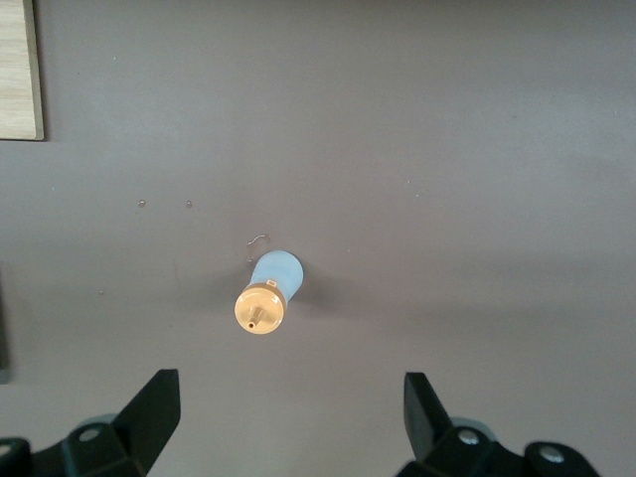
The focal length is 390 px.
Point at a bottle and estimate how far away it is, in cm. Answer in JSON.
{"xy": [276, 277], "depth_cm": 45.6}
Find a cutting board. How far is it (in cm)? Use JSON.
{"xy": [21, 103], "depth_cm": 51.9}
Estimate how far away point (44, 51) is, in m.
0.522
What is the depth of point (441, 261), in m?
0.558
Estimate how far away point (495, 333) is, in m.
0.575
